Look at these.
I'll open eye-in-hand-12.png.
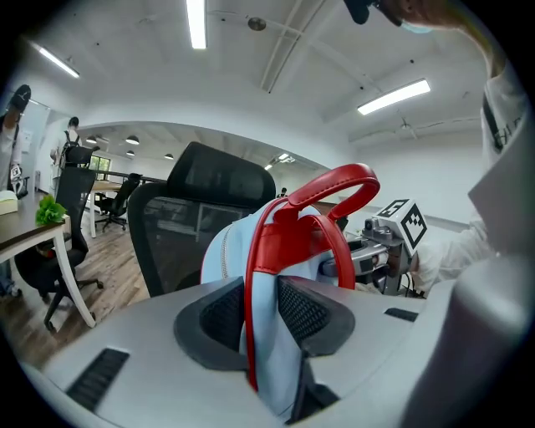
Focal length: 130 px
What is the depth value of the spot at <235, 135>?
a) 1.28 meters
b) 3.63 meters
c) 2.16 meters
c
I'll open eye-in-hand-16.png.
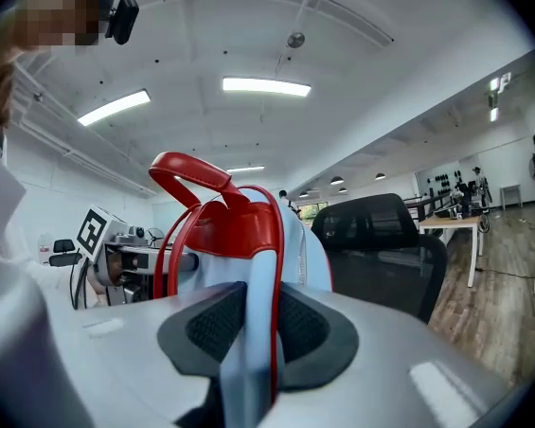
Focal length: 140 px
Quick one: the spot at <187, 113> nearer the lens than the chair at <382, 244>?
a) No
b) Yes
a
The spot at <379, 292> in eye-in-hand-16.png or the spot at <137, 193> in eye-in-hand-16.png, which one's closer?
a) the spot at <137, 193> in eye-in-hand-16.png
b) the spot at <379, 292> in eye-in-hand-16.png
b
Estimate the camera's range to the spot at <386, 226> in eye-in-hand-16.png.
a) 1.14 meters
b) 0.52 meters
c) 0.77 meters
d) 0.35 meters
d
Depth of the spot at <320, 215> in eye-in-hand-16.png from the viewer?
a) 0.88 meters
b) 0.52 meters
b
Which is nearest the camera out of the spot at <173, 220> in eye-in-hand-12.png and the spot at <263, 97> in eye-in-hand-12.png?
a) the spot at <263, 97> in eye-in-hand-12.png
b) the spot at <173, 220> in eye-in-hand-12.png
b
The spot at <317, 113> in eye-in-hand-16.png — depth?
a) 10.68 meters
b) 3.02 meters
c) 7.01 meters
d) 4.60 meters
b
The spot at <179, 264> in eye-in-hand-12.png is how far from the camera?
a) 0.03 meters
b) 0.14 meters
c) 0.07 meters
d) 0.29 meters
d
